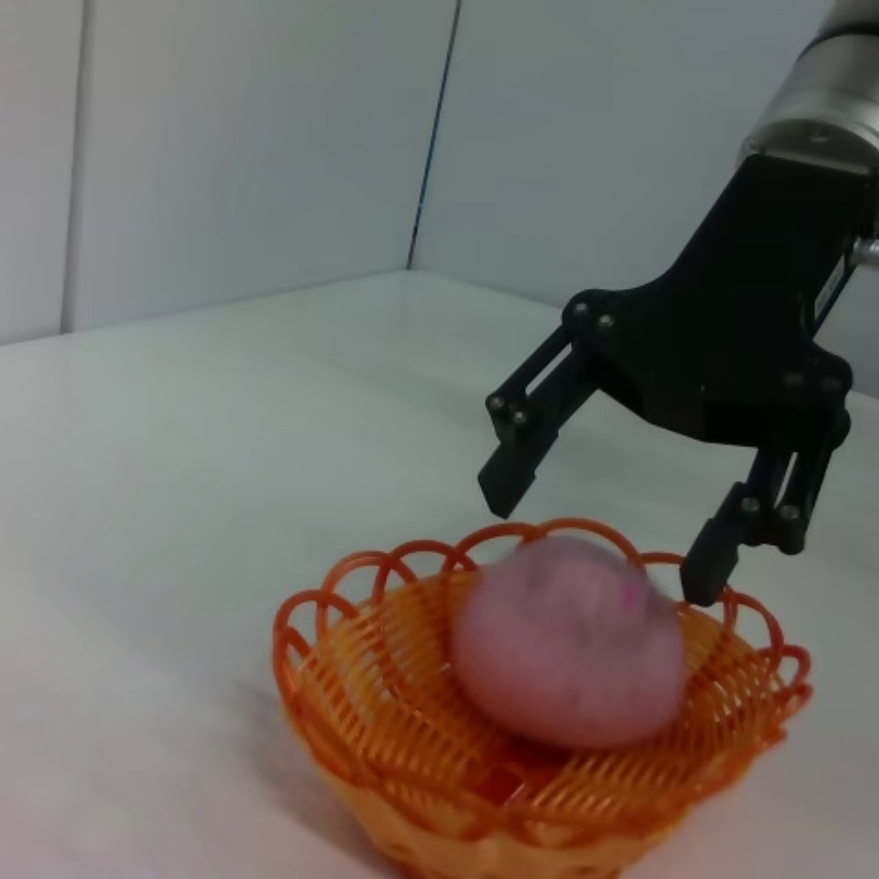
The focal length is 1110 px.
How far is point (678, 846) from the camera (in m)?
0.279
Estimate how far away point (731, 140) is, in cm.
73.4
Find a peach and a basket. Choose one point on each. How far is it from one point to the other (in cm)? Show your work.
Peach: at (566, 641), depth ≈ 27.8 cm
Basket: at (379, 716), depth ≈ 28.6 cm
Gap in the image plane ≈ 5.1 cm
Depth gap = 28.6 - 27.8 = 0.8 cm
Straight-line distance = sqrt(gap in the image plane^2 + depth gap^2) = sqrt(5.1^2 + 0.8^2) = 5.2 cm
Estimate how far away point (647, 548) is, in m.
0.445
